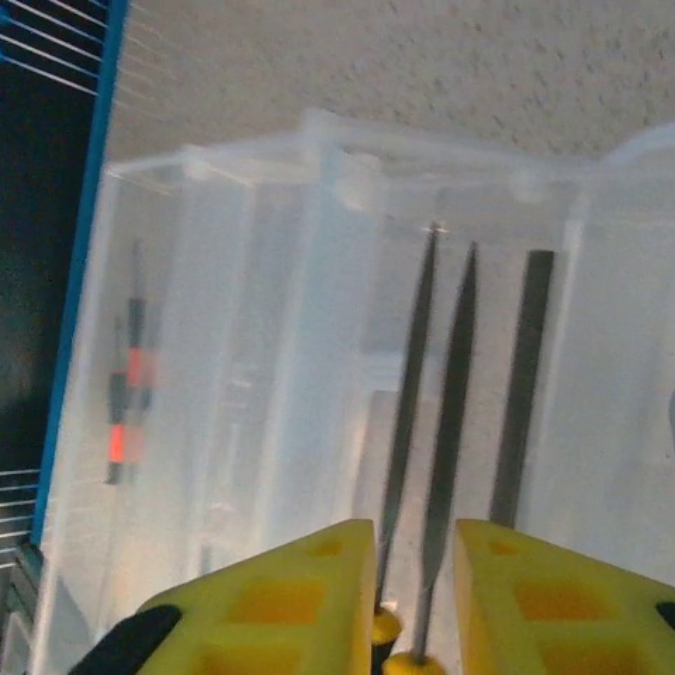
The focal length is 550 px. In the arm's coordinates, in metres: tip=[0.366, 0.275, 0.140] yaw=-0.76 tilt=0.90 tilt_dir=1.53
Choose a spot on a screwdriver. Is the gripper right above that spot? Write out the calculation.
Screwdriver: at (386, 625)
Going straight down, the gripper lands at: (649, 490)
Error right in the picture ≈ -0.050 m
Error up in the picture ≈ -0.033 m
Picture right, in the arm's axes = (cos(yaw), sin(yaw)) = (cos(-0.76), sin(-0.76)) = (0.725, -0.689)
Picture up, in the arm's axes = (-sin(yaw), cos(yaw)) = (0.689, 0.725)
Move = error right · picture right + error up · picture up = -0.050 · (0.725, -0.689) + (-0.033) · (0.689, 0.725) = (-0.059, 0.011) m
Target = tip + move = (0.366, 0.275) + (-0.059, 0.011) = (0.307, 0.286) m
Length of the move = √((-0.059)² + 0.011²) = 0.060 m
Lined up (within 0.02 m)? 0.060 ≥ 0.02, so no
